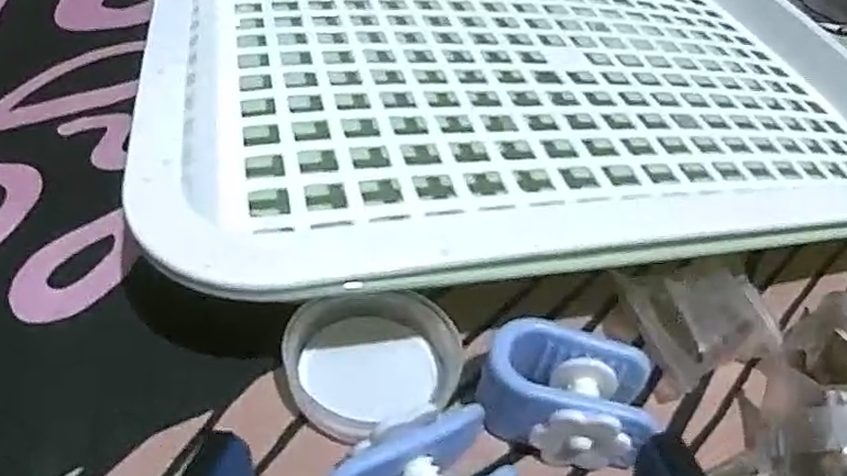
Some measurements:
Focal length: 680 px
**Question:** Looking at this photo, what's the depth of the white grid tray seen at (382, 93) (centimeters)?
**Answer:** 22.9 cm

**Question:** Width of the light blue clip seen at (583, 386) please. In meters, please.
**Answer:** 0.041 m

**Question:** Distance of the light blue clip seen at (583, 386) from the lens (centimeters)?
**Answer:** 15.2 cm

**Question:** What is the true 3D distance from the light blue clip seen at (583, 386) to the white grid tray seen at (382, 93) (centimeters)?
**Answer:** 12.8 cm

